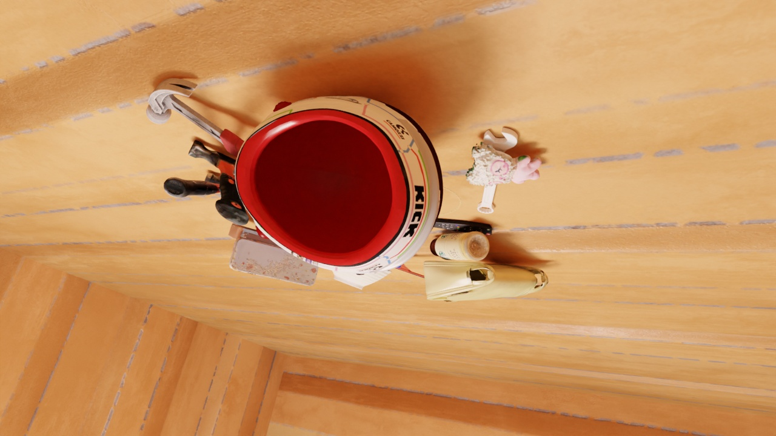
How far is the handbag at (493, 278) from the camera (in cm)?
118.1
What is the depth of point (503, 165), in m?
0.79
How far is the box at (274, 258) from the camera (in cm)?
132.7
